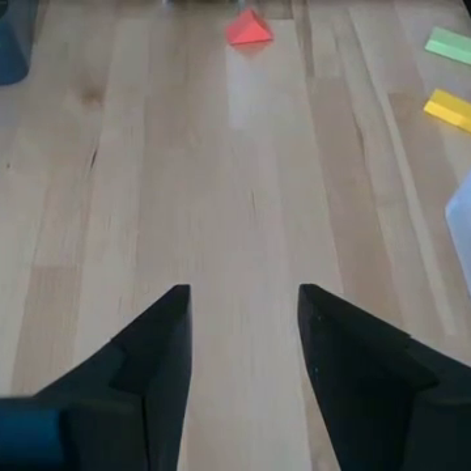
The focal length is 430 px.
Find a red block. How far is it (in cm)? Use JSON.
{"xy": [247, 30], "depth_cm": 52.8}
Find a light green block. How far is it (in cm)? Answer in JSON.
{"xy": [459, 47], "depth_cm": 51.8}
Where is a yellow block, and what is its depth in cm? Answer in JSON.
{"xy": [469, 117], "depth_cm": 46.4}
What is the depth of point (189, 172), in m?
0.439
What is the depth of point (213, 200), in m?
0.424
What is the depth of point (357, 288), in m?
0.384
